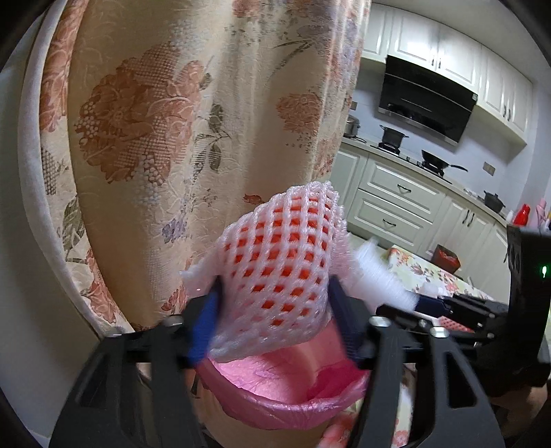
Question: How far does the pink-lined bin at (275, 396) sit from the spot at pixel (138, 176), in centimetres? Tell me briefly.
Answer: approx 36.1 cm

Question: How far is the pink-lined bin at (275, 396) from where the picture was taken, in centimetres? Tell me briefly.
Answer: About 27.1 cm.

Question: Check the photo: how much farther is the spot at pixel (364, 125) than the spot at pixel (147, 109), in centimetres? Tell me briefly.
Answer: Just about 180.0 cm.

Question: What's the distance from my viewpoint to the spot at pixel (95, 247), in centimetres? Tell me briefly.
Answer: Estimated at 11.1 cm.

Question: What is the Euclidean distance between the spot at pixel (263, 302) and the spot at pixel (266, 343), in centimetres? Tell me briefly.
Answer: Around 2.5 cm.

Question: Find the real distance, not the image one, between the spot at pixel (364, 125) and the spot at pixel (147, 109). Answer in centimetres. Tell me briefly.
Answer: approx 228.2 cm

Question: For this image, determine the depth of the spot at pixel (263, 302). Answer in centimetres. Tell me briefly.
Answer: Roughly 9.9 cm from the viewpoint.

Question: Find the distance between the spot at pixel (357, 95) and the camera. Answer in centimetres. Tell me briefly.
Answer: 180.3 cm.

